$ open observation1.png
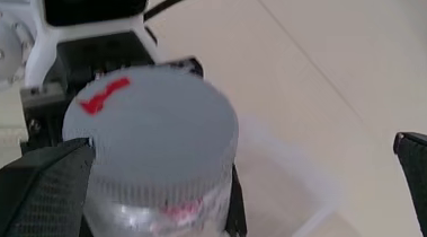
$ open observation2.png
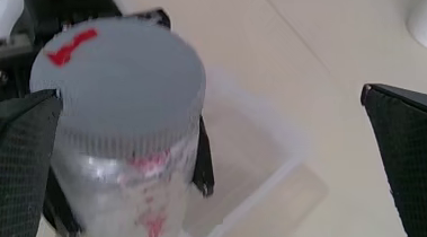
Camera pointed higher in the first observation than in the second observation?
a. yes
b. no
a
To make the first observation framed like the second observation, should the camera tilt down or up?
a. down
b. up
a
